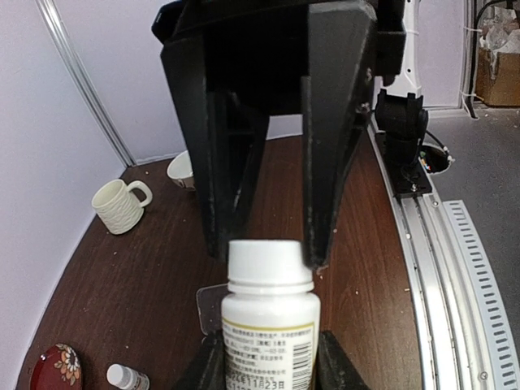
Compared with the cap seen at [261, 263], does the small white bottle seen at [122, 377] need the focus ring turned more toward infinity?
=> yes
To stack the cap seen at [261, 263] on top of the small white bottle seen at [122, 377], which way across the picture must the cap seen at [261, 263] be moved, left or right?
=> left
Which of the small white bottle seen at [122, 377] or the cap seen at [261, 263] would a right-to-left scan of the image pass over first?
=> the cap
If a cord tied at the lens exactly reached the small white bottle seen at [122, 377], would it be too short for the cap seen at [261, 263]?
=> no
